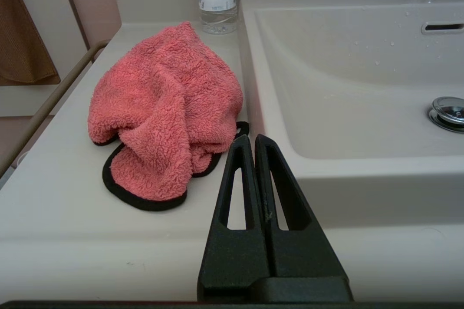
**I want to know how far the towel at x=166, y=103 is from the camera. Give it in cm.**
21.2 cm

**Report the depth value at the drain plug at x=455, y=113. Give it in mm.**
397 mm

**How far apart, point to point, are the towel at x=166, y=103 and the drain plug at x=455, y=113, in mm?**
415 mm

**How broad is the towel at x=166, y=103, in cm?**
15.1 cm

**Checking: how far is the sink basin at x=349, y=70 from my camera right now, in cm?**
46.4 cm

